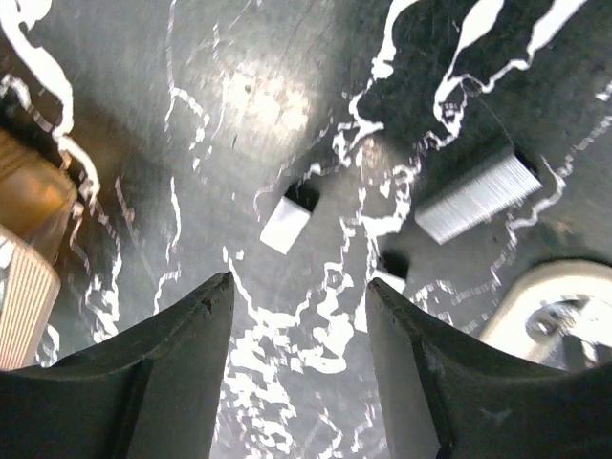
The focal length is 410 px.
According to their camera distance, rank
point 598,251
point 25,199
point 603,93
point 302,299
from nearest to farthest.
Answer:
point 603,93
point 598,251
point 25,199
point 302,299

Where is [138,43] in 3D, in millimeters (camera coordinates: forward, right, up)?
(135, -55, 61)

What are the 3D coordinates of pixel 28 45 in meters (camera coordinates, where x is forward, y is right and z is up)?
(0.149, -0.101, 0.067)

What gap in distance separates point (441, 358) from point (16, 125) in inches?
7.67

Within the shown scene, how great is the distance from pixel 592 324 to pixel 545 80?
0.278 ft

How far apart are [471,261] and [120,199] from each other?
0.495 feet

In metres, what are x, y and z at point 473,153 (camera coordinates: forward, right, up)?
(0.123, 0.050, 0.023)

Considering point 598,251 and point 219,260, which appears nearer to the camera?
point 598,251

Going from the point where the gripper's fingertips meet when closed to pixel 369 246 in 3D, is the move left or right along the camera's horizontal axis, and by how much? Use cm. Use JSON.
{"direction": "right", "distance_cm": 2.7}

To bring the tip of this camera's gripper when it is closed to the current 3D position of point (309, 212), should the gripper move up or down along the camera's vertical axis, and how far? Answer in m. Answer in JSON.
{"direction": "up", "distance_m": 0.025}

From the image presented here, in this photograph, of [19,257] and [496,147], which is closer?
[496,147]

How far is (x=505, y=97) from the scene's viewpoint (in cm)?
11.1

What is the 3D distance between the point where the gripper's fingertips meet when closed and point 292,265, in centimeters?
3.0

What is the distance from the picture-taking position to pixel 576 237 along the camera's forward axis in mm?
130

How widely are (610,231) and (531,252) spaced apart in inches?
0.90

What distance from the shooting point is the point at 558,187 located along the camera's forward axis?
12.2 cm

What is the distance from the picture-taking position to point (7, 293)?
0.170 meters

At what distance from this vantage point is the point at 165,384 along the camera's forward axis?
0.253 ft

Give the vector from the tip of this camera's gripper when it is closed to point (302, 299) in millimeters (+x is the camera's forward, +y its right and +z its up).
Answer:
(43, 1, -14)

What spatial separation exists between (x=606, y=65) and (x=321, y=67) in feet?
0.237

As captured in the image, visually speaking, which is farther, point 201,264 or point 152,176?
point 201,264

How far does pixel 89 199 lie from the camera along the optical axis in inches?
7.65

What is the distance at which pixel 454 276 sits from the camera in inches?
6.11

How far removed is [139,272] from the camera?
0.722 ft

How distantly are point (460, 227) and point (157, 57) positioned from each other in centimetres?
11.3

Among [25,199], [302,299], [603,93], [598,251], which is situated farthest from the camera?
[302,299]

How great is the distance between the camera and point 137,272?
0.221 meters
